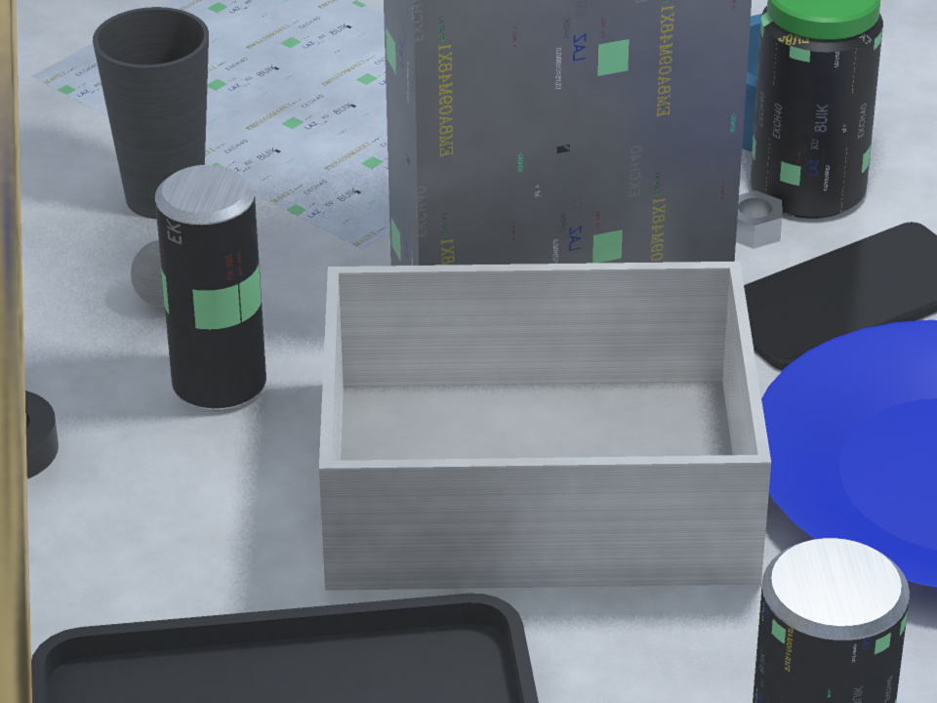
At what distance from the camera does the can @ 212,286 appear?
A: 21.5 feet
B: 4.9 feet
C: 10.2 feet
B
How long would a straight line from the cup @ 153,96 to the nut @ 758,220 be?
A: 4.7 feet
B: 3.0 feet
C: 1.2 feet
D: 1.9 feet
C
Estimate depth: the cup @ 153,96.
A: 9.8 feet
B: 5.3 feet
B
the camera and the phone @ 843,293 less than 3 feet apart?
A: Yes
B: No
B
Depth estimate for the nut @ 758,220, please.
A: 11.7 feet
B: 5.4 feet
B
What is the depth value of the spot at 885,350?
A: 8.2 feet
B: 5.1 feet
B
